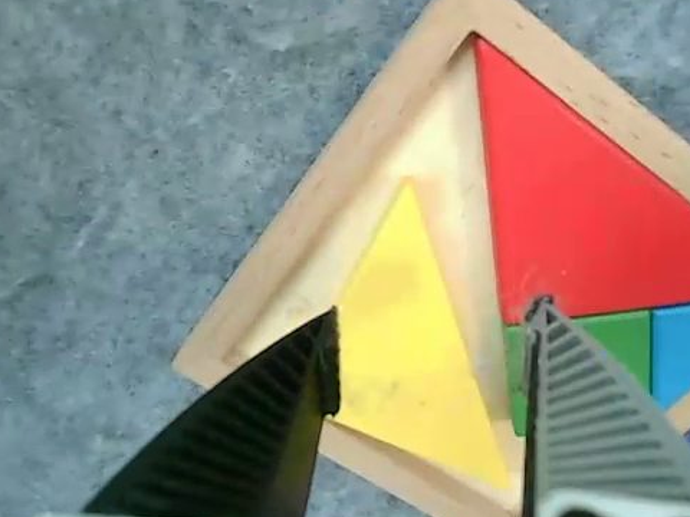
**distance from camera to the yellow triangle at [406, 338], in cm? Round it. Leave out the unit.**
17

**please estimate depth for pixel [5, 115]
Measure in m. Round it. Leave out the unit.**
0.16

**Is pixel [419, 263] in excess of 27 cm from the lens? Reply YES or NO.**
NO

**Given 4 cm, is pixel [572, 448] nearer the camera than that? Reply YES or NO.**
NO

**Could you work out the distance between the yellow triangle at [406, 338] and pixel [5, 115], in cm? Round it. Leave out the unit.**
11

